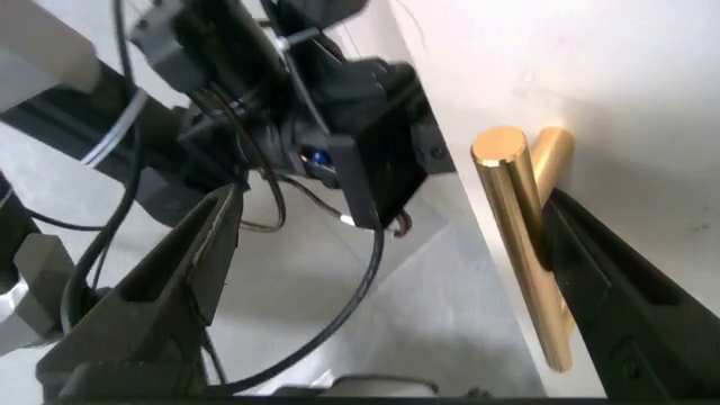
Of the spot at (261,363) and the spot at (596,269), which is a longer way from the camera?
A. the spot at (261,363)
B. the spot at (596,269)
A.
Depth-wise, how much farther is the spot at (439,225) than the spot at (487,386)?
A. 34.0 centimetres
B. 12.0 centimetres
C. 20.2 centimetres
C.
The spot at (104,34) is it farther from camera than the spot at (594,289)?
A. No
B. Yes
B.
